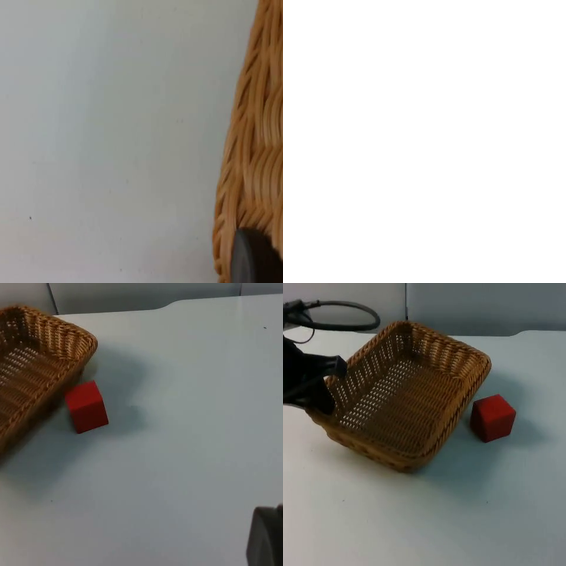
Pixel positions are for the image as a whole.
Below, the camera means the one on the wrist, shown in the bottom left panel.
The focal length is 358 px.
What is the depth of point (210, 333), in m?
0.659
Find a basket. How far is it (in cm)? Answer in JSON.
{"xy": [57, 325], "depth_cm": 59.4}
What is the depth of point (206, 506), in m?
0.424
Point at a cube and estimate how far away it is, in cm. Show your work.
Position in the image: (86, 407)
Edge pixels: (79, 385), (93, 429)
Size in the image = sqrt((93 - 79)**2 + (429 - 385)**2) = 46 px
True size ~ 6.6 cm
Depth = focal length * true size / size in the image = 358 * 6.6 / 46 = 51.4 cm
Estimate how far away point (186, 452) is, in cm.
48.0
